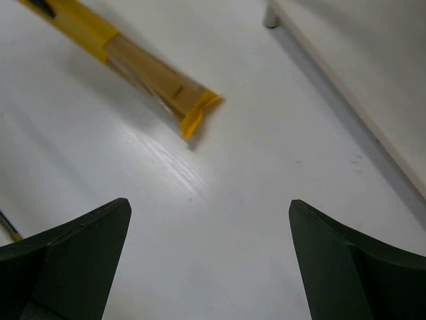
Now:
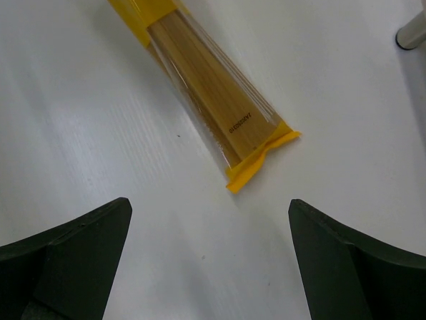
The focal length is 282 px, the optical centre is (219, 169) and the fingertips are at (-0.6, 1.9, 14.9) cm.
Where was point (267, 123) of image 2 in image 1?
[196, 90]
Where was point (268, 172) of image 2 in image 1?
[208, 124]
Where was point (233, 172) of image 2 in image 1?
[182, 125]
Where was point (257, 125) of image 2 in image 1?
[190, 92]
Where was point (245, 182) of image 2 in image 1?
[193, 131]
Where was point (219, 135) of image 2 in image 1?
[166, 103]
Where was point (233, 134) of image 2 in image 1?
[175, 100]
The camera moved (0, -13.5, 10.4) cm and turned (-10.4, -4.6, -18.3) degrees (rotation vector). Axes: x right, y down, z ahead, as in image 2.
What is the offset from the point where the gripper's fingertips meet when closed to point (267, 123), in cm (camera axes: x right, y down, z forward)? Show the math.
Same point in image 1: (196, 90)
Lens distortion: small
Corrected for the turn = (196, 90) rotated by (10.4, 4.6, 18.3) degrees = (254, 32)
Disparity in y = 32 - 123 = -91 px
Pixels from centre = 32 - 169 = -137 px
Depth = (focal length * move down - pixels from centre * move ahead) / disparity = (282 * (-13.5) - (-137) * 10.4) / (-91) = (-3807 - (-1424.8)) / (-91) = -2382.2 / (-91) = 26.2 cm
Right of the camera = (x - centre x) * depth / focal length = (267 - 219) * 26.2 / 282 = 4.5 cm
Down from the camera = (y - centre y) * depth / focal length = (123 - 169) * 26.2 / 282 = -4.3 cm
Offset = (right, down, depth) - fingertips = (4.5, -4.3, 26.2) - (-0.6, 1.9, 14.9) = (5.1, -6.2, 11.3) cm
Between the fingers? no
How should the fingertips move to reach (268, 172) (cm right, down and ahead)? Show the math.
Same point in image 1: (208, 124)
Lens distortion: small
Corrected for the turn = (208, 124) rotated by (10.4, 4.6, 18.3) degrees = (254, 72)
Disparity in y = 72 - 172 = -100 px
Pixels from centre = 72 - 169 = -97 px
Depth = (focal length * move down - pixels from centre * move ahead) / disparity = (282 * (-13.5) - (-97) * 10.4) / (-100) = (-3807 - (-1008.8)) / (-100) = -2798.2 / (-100) = 28.0 cm
Right of the camera = (x - centre x) * depth / focal length = (268 - 219) * 28.0 / 282 = 4.9 cm
Down from the camera = (y - centre y) * depth / focal length = (172 - 169) * 28.0 / 282 = 0.3 cm
Offset = (right, down, depth) - fingertips = (4.9, 0.3, 28.0) - (-0.6, 1.9, 14.9) = (5.5, -1.6, 13.1) cm
Between the fingers? no
